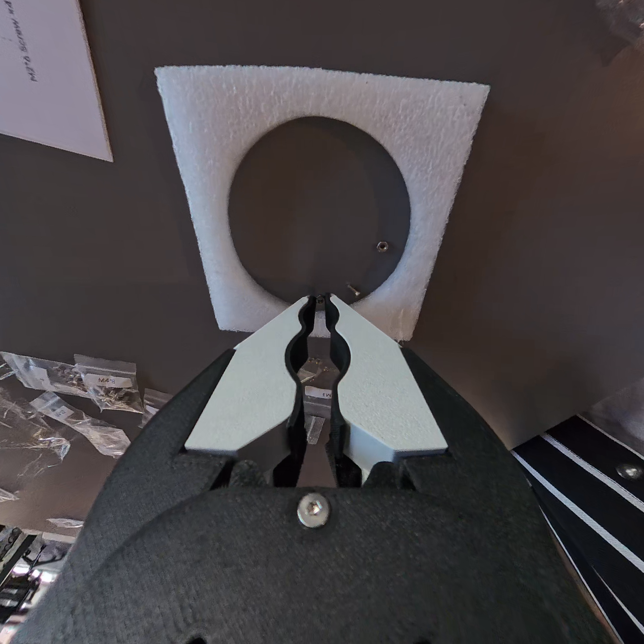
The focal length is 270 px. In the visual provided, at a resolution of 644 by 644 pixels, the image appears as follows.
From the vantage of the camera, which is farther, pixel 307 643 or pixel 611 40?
pixel 611 40

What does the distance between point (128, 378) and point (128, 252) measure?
0.356 ft

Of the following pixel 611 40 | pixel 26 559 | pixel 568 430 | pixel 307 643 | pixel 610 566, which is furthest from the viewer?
pixel 26 559

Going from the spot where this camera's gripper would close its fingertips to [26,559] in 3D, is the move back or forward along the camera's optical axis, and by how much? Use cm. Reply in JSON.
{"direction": "forward", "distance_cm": 417.6}

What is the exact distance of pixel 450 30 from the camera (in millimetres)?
93

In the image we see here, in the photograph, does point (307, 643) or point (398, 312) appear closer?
point (307, 643)

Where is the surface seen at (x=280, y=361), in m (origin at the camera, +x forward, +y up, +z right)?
(0.090, -0.013, -0.014)

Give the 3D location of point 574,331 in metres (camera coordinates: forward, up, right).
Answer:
(0.167, -0.006, 0.156)

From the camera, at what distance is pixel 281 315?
0.114 metres

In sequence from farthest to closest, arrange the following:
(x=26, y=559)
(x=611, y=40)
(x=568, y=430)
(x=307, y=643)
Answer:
(x=26, y=559), (x=568, y=430), (x=611, y=40), (x=307, y=643)

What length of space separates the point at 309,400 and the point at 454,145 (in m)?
0.183

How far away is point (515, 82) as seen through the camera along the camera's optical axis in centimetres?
10.1

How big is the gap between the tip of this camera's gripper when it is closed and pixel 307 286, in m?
0.011

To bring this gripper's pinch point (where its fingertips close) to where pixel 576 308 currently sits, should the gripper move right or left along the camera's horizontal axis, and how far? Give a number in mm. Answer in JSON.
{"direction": "right", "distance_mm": 148}

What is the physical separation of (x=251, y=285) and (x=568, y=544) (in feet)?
0.955

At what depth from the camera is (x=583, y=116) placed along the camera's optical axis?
0.105 m

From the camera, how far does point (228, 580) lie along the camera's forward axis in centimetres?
4.2

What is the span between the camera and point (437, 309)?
0.162 meters

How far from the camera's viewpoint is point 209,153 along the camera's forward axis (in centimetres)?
11.0

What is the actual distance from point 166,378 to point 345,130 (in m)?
0.204

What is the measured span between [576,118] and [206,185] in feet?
0.498

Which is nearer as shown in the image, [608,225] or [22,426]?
[608,225]

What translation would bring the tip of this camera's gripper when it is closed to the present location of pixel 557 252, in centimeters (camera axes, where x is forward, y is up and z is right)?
(-1.5, 2.1, 12.1)

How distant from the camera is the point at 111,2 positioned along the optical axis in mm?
93

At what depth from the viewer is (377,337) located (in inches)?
3.97

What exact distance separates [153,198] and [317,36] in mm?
97

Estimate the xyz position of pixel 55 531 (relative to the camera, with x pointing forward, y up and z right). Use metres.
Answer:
(0.451, -0.349, -0.445)
